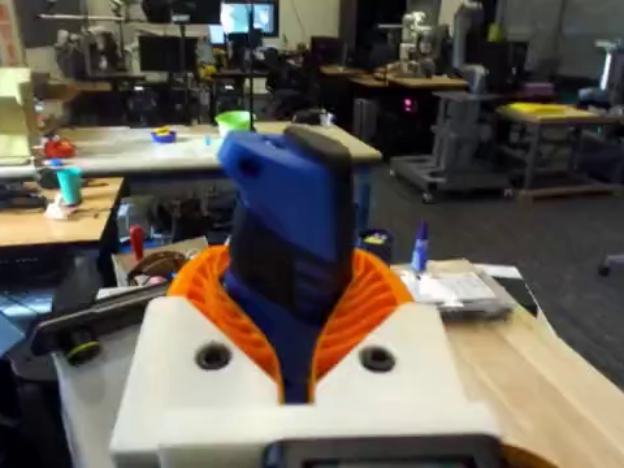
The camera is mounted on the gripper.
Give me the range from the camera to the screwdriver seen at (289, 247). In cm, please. 11.6 cm
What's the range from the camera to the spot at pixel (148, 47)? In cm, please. 335.3 cm
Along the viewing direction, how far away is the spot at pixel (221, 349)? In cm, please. 9.4 cm
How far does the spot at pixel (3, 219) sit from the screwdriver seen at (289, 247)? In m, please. 1.671 m
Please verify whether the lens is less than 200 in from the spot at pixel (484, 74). yep
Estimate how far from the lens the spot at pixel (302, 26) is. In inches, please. 200.3 in
